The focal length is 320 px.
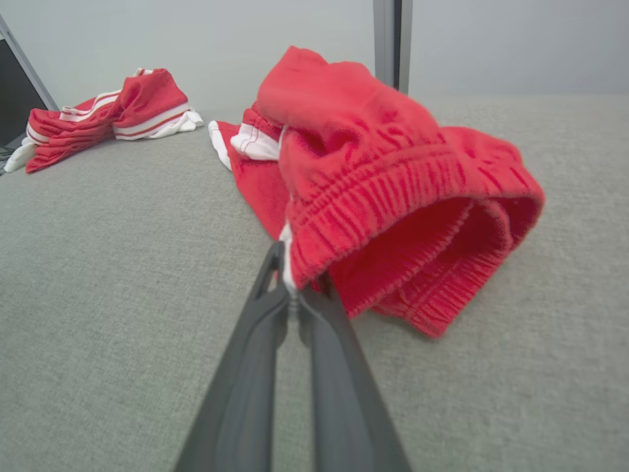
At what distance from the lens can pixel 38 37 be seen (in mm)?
796

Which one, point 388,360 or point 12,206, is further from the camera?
point 12,206

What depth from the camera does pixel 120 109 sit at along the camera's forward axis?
367 mm

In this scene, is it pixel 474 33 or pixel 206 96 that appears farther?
pixel 206 96

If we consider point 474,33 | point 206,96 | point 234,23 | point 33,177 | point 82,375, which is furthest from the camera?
point 206,96

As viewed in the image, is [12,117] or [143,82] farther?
[12,117]

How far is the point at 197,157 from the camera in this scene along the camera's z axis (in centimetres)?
31.5

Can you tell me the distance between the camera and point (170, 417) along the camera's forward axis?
0.479 feet

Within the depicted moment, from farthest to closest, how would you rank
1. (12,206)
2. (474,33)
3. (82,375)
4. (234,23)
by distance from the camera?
(234,23) > (474,33) > (12,206) > (82,375)

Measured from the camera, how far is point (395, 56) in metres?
0.611

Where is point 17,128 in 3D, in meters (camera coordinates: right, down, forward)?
(-1.647, -0.599, 1.626)

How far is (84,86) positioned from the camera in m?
0.870

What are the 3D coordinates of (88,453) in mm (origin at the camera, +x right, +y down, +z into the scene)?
(-107, 104, 142)

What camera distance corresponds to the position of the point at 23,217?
0.292 meters

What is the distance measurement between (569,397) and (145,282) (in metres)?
0.224

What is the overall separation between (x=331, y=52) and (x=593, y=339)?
0.634 meters

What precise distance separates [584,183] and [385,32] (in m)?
0.504

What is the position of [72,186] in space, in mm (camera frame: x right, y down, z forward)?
(-255, -52, 319)

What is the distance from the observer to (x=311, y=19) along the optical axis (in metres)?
0.593

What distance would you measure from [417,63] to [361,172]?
2.026 feet

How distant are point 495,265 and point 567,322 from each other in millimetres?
43

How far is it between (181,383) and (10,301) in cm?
16.6

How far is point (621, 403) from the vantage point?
12.3cm
